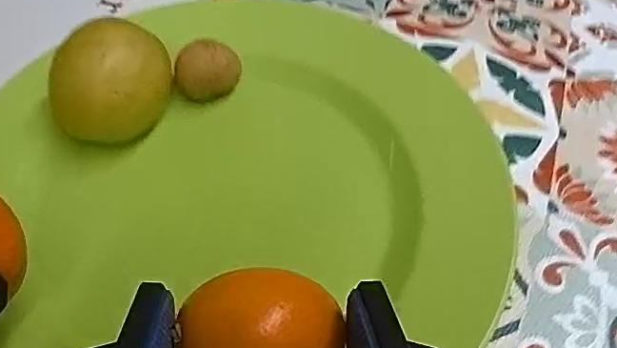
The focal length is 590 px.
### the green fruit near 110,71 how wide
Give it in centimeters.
4.8

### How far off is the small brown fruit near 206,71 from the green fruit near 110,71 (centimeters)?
4.2

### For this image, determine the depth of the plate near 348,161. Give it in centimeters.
22.2

